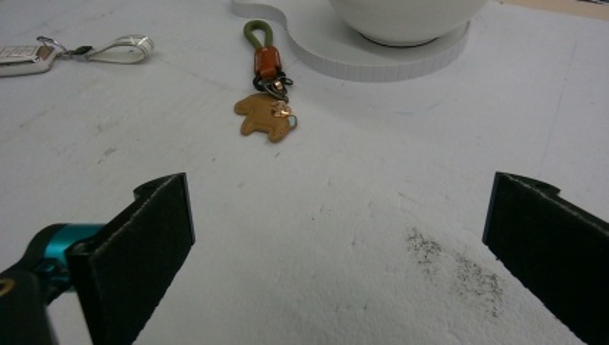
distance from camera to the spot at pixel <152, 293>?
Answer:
7.3 centimetres or so.
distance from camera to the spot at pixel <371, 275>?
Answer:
15.9 centimetres or so.
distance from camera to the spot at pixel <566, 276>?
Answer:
6.9 centimetres or so.
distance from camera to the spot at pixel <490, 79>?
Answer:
24.3 centimetres or so.
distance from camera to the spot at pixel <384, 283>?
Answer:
15.6 centimetres or so.
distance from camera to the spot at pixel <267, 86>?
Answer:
24.4 centimetres or so.
